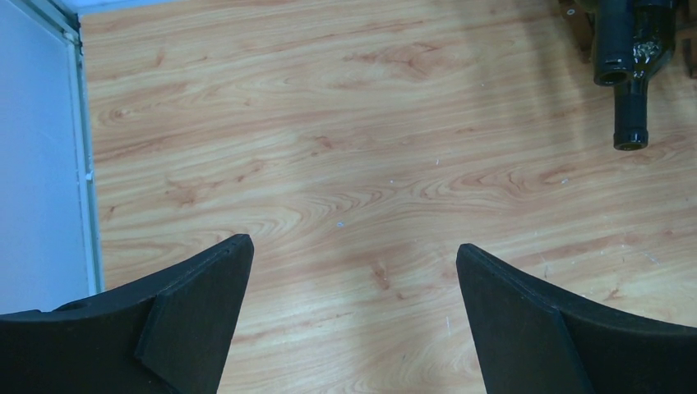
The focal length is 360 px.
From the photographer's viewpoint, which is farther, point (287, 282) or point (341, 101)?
point (341, 101)

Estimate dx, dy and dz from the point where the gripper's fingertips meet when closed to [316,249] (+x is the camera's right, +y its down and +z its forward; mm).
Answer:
(-46, 41, 279)

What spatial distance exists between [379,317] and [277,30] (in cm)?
39.5

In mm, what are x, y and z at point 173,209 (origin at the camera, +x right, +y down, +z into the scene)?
(-222, 11, 432)

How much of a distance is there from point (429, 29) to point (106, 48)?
0.434 m

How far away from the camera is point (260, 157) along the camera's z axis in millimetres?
446

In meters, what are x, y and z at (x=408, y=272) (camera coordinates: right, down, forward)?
(0.064, 0.086, 0.426)

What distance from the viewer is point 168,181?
43.7cm

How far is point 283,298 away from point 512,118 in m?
0.370

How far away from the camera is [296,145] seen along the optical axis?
0.450 m

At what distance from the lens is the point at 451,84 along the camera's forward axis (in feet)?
1.543

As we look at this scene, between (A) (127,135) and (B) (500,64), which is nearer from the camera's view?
(A) (127,135)

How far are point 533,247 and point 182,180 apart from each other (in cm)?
44.2

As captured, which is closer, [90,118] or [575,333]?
[575,333]

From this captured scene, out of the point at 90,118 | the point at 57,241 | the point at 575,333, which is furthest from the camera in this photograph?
the point at 90,118

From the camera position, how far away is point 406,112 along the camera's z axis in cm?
46.2

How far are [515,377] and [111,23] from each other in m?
0.603

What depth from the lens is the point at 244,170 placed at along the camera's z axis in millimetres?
443

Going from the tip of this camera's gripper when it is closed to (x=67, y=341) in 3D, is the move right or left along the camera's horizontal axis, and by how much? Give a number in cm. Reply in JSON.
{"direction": "left", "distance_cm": 4.5}

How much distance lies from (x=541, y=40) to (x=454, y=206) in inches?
10.58

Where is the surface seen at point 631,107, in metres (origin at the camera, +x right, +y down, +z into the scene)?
(0.296, -0.099, 0.374)

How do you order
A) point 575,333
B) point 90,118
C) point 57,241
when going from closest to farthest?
point 575,333, point 57,241, point 90,118

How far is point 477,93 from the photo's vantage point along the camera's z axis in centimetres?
46.9

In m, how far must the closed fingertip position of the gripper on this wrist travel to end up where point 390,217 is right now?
0.291

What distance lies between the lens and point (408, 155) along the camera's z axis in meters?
0.452

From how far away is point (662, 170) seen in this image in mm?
457

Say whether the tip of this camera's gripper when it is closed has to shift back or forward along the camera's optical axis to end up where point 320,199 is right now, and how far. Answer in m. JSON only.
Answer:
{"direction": "forward", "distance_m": 0.290}
